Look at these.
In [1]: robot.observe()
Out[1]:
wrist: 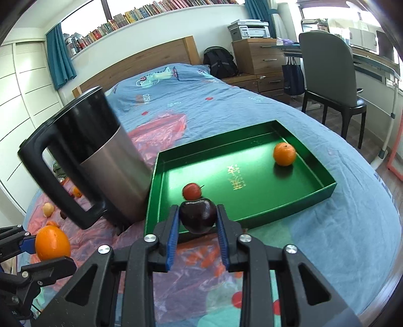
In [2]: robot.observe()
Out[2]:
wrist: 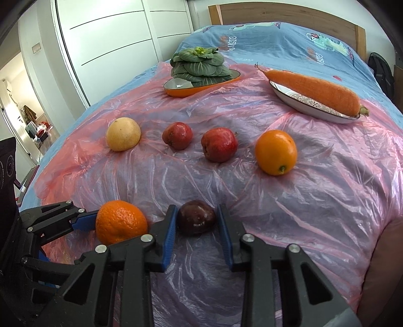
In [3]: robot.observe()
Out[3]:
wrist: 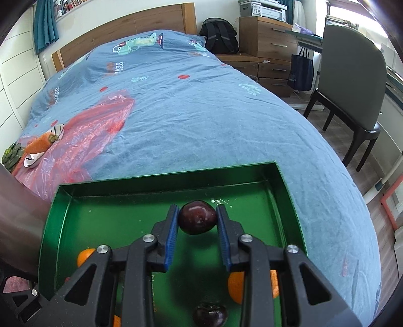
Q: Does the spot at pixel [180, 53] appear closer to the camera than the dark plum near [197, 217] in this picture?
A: Nope.
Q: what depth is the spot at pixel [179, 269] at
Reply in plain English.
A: 12.3 cm, roughly.
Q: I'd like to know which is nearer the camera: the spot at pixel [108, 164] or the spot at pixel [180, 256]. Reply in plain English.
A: Going with the spot at pixel [180, 256].
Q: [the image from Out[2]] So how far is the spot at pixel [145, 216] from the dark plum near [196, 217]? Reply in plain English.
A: ~4.7 cm
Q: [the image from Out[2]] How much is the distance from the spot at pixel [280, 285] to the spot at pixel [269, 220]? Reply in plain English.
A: It comes to 4.9 cm.
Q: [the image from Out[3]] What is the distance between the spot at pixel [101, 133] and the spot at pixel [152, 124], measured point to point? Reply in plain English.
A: I'd say 11.0 cm.
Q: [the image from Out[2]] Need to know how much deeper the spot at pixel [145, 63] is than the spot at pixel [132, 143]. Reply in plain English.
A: The spot at pixel [145, 63] is farther by 76.2 cm.
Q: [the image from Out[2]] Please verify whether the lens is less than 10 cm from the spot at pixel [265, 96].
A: Nope.
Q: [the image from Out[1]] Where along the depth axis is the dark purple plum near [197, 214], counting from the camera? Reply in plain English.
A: The depth is 10.3 cm.
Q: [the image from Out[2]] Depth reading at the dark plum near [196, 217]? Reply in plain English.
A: The dark plum near [196, 217] sits about 10.2 cm away.
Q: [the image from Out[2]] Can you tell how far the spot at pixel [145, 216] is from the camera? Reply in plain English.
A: The camera is 12.0 cm from the spot at pixel [145, 216].
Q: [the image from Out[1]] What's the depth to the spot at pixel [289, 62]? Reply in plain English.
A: Around 109.1 cm.
